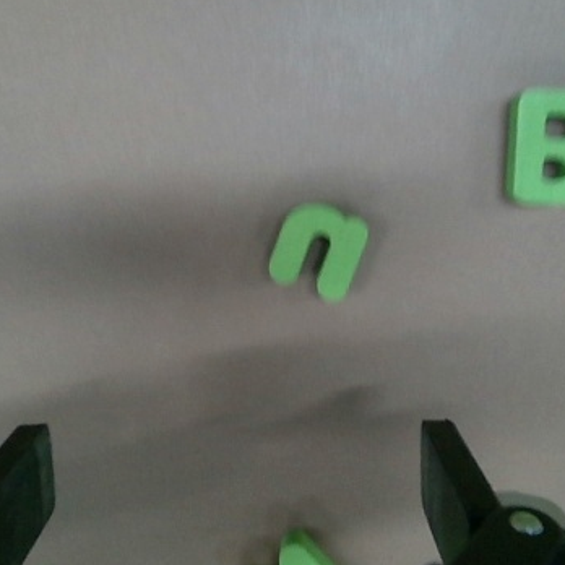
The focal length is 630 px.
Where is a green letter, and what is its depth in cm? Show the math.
Position in the image: (533, 150)
Edge pixels: (557, 90), (557, 205)
Apparent size = 205 - 90 = 115 px
Actual size ≈ 3.1 cm
Distance from the camera = focal length · actual size / apparent size = 630 · 3.1 / 115 = 17.0 cm
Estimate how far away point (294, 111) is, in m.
0.178
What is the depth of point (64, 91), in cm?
17.8
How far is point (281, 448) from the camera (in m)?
0.189
